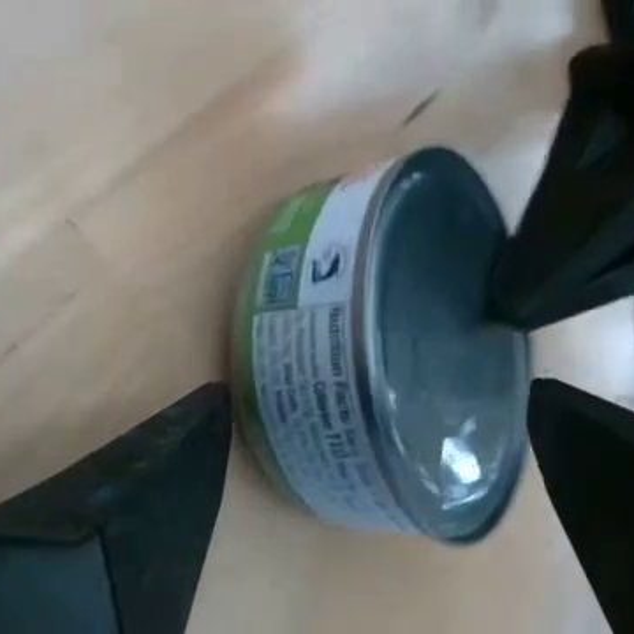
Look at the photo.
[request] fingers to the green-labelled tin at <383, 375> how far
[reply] Roughly 0.012 meters.
